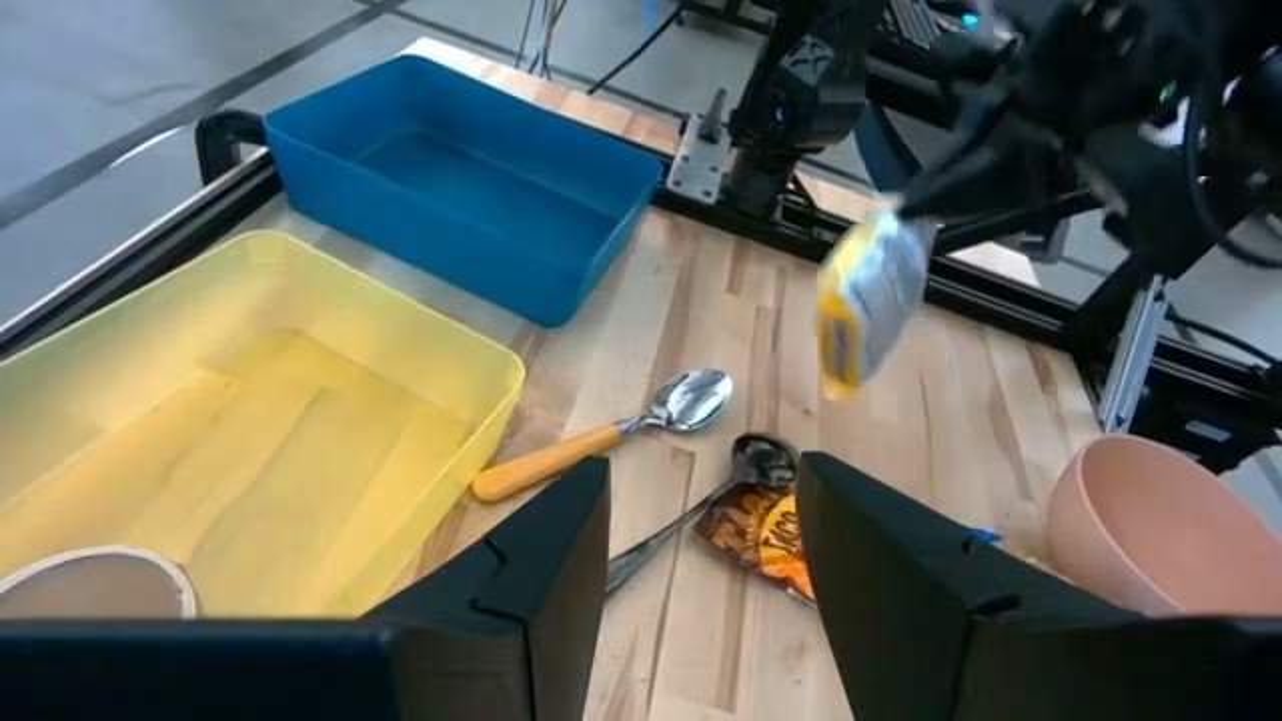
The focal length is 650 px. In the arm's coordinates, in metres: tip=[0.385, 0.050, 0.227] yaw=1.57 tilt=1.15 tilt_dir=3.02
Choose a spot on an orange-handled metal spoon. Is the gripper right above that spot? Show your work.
Orange-handled metal spoon: at (688, 403)
Going straight down, the gripper lands: below the image
Error right in the image ≈ 0.079 m
Error up in the image ≈ 0.234 m
Image right, in the arm's axes = (cos(yaw), sin(yaw)) = (cos(1.57), sin(1.57)) = (0.001, 1.000)
Image up, in the arm's axes = (-sin(yaw), cos(yaw)) = (-1.000, 0.001)
Move = error right · image right + error up · image up = 0.079 · (0.001, 1.000) + 0.234 · (-1.000, 0.001) = (-0.234, 0.079) m
New position = tip + move = (0.385, 0.050) + (-0.234, 0.079) = (0.151, 0.129) m
Length of the move = √((-0.234)² + 0.079²) = 0.247 m
Lined up (within 0.02 m)? 0.247 ≥ 0.02, so no
